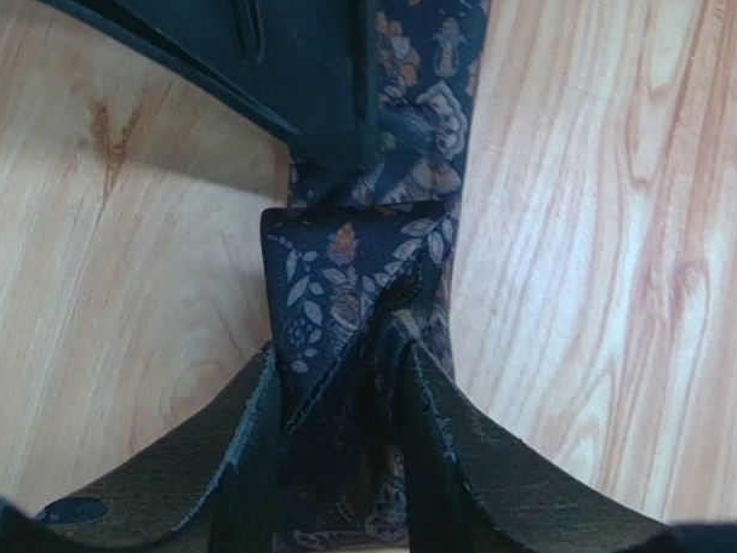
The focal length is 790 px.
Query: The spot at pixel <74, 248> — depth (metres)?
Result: I'd estimate 0.183 m.
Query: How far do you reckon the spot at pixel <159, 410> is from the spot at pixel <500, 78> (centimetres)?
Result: My estimate is 11.7 cm.
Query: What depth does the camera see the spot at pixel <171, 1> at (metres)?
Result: 0.135 m, roughly.
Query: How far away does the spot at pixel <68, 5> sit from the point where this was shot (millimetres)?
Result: About 128 mm from the camera.
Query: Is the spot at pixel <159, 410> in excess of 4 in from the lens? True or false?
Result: true
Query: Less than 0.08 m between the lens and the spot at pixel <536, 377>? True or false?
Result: false
